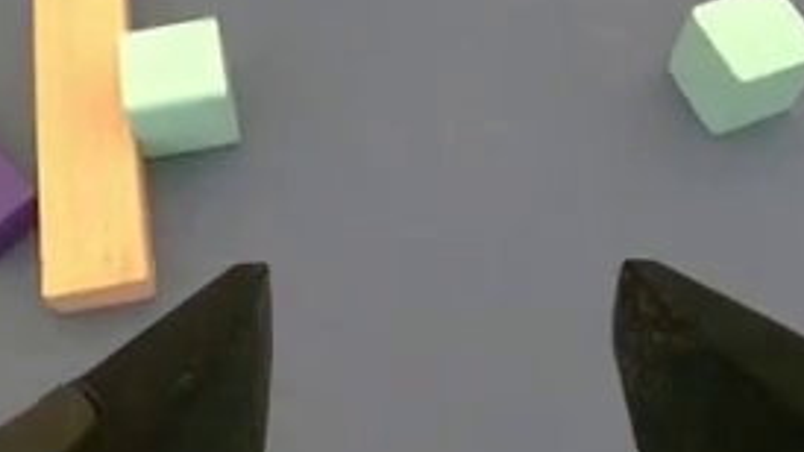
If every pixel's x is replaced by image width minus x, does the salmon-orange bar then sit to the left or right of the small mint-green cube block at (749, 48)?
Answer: right
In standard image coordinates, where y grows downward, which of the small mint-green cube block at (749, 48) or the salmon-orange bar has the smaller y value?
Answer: the small mint-green cube block
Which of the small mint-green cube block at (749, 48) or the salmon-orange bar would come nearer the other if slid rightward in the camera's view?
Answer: the salmon-orange bar
